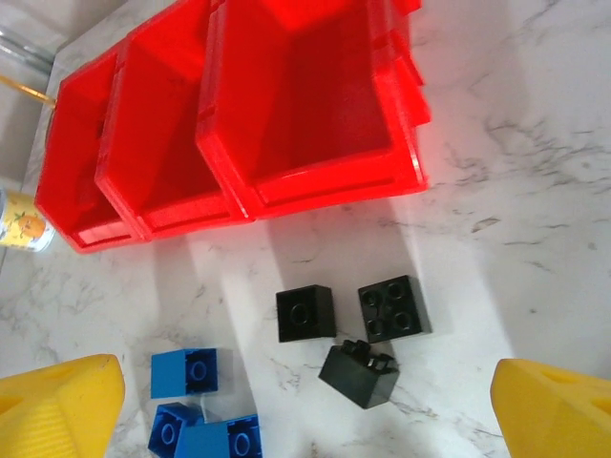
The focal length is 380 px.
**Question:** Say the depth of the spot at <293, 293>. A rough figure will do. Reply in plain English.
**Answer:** The depth is 238 mm.

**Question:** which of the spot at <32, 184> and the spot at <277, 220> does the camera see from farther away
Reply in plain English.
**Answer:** The spot at <32, 184> lies farther out.

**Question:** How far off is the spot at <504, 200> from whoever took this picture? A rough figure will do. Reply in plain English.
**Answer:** Around 203 mm.

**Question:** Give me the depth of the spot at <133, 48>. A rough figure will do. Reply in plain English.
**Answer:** It's roughly 325 mm from the lens.

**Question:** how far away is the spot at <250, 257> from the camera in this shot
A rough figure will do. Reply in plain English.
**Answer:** Roughly 296 mm.

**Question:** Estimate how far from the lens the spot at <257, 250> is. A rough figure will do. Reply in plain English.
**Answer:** 294 mm, roughly.

